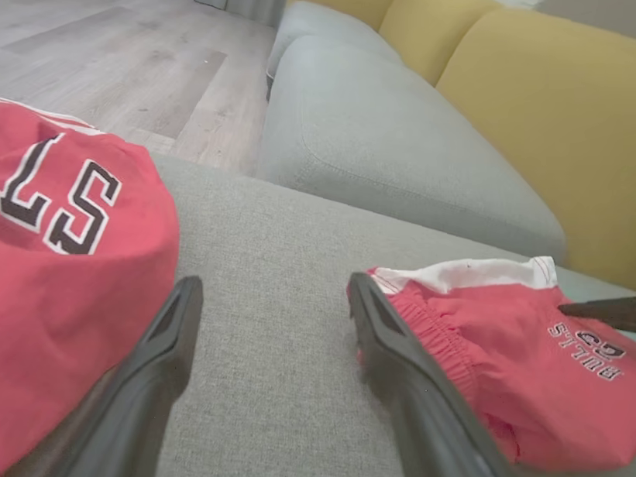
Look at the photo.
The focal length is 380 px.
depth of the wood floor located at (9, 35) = 136 cm
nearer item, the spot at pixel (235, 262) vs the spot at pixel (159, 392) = the spot at pixel (159, 392)
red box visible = false
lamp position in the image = not in view
